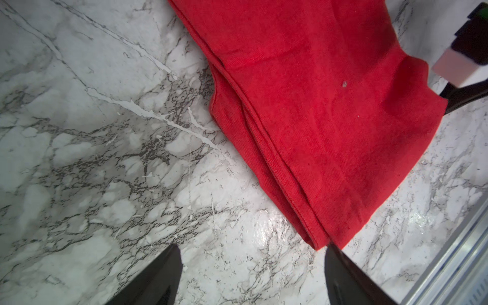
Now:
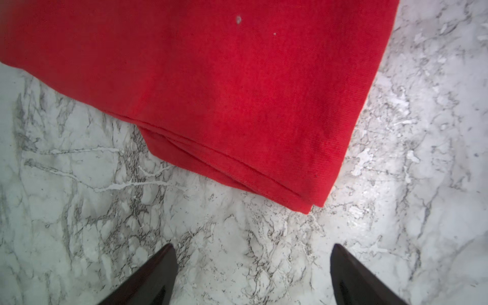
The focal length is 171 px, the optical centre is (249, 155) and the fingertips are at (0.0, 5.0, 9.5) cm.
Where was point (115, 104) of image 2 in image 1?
[216, 39]
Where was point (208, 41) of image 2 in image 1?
[320, 76]
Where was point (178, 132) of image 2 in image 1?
[262, 119]
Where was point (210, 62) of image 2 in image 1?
[316, 93]
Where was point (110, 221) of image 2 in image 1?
[91, 145]
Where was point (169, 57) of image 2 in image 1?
[289, 56]
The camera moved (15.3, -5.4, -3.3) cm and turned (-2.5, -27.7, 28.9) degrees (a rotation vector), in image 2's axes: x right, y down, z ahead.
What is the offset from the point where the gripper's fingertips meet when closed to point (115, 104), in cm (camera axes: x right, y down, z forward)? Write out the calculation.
Match in image 1: (216, 39)
Lens distortion: small
Without the rotation = (216, 39) rotated by (2.5, 27.7, -28.9) degrees = (243, 44)
Shift in x = 243 − 115 = 128 px
Pixels from centre = 243 − 249 = -6 px
Depth = (focal length × move right − pixels from centre × move ahead) ÷ shift = (171 × 15.3 − (-6) × (-3.3)) ÷ 128 = (2616.3 − 19.8) ÷ 128 = 2596.5 ÷ 128 = 20.3 cm
Right of the camera ≈ -16.0 cm
Down from the camera ≈ -5.7 cm
Offset = (right, down, depth) − fingertips = (-16.0, -5.7, 20.3) − (0.0, 5.0, 9.5) = (-16.0, -10.7, 10.8) cm
Would the fingertips close on that exact spot? no
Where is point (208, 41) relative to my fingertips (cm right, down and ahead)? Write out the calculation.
Match in image 1: (320, 76)
Lens distortion: small
Without the rotation = (320, 76) rotated by (2.5, 27.7, -28.9) degrees = (373, -20)
Shift in x = 373 − 208 = 165 px
Pixels from centre = 373 − 249 = 124 px
Depth = (focal length × move right − pixels from centre × move ahead) ÷ shift = (171 × 15.3 − 124 × (-3.3)) ÷ 165 = (2616.3 − (-409.2)) ÷ 165 = 3025.5 ÷ 165 = 18.3 cm
Right of the camera ≈ -4.4 cm
Down from the camera ≈ -11.4 cm
Offset = (right, down, depth) − fingertips = (-4.4, -11.4, 18.3) − (0.0, 5.0, 9.5) = (-4.4, -16.4, 8.8) cm
Would the fingertips close on that exact spot? no
